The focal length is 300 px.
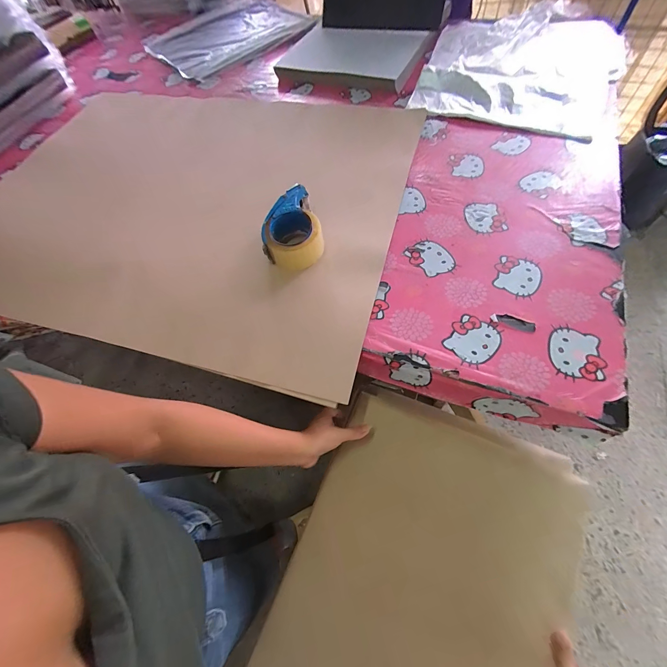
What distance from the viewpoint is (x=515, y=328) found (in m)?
0.473

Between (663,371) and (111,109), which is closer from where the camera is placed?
(111,109)

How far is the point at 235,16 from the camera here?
1.135 m

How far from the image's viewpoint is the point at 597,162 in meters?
0.608

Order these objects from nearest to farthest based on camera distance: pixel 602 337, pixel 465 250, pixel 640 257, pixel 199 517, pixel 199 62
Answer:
1. pixel 199 517
2. pixel 602 337
3. pixel 465 250
4. pixel 199 62
5. pixel 640 257

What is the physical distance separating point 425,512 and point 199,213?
1.098 meters

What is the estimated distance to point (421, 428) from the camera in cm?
68.8

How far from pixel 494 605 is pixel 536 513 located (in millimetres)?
159

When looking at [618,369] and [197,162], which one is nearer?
[618,369]

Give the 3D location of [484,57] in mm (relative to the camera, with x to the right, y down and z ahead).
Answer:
(402, -732, 802)

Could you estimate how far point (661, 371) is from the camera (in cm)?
125.6

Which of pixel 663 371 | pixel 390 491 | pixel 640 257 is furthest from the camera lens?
pixel 640 257

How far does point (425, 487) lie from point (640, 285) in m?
1.626

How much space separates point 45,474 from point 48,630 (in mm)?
75

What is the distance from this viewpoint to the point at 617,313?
46.4 cm

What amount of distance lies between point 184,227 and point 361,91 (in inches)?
28.61

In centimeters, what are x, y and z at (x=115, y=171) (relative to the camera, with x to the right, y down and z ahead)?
(-65.7, -48.9, 91.0)

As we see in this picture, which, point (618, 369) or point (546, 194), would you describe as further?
point (546, 194)

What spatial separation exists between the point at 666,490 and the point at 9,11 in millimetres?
2549

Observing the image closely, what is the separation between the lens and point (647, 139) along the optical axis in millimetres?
1379

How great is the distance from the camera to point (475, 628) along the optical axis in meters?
0.468

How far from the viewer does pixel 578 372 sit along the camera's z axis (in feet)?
1.414

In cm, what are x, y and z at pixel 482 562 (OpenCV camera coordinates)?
(26.1, 39.9, 52.7)
